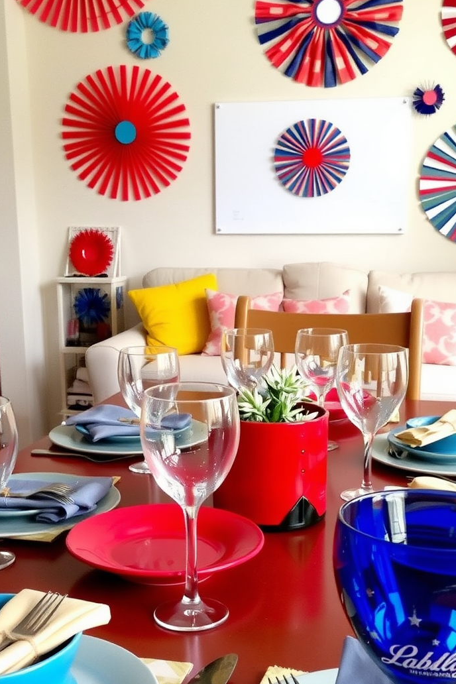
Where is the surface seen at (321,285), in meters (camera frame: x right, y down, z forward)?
(0.44, -0.27, 3.70)

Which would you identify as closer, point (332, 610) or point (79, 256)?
point (332, 610)

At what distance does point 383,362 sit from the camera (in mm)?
969

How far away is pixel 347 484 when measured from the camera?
1.08m

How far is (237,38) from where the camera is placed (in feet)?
12.8

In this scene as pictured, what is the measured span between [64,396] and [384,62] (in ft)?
7.71

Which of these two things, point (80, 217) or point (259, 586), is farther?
point (80, 217)

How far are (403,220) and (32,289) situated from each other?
196 cm

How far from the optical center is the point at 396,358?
980mm

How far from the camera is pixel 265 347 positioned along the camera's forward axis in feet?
4.01

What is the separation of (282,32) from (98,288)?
1568mm

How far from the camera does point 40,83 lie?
13.7ft

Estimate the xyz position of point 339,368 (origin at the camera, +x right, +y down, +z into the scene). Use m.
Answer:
(0.14, 0.03, 1.00)

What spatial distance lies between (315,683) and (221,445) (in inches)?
7.9

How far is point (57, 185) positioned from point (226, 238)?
965 mm

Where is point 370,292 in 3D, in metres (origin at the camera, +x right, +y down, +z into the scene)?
(0.67, -0.23, 3.70)

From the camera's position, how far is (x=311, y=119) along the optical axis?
3.87 m

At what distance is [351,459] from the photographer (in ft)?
3.94

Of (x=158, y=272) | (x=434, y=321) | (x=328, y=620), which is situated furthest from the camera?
(x=158, y=272)

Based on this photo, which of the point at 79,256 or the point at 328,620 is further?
the point at 79,256

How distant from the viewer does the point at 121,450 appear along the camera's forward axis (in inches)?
47.9

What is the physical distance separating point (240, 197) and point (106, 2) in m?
1.19

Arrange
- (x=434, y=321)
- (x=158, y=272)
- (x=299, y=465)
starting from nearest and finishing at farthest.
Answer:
(x=299, y=465) < (x=434, y=321) < (x=158, y=272)
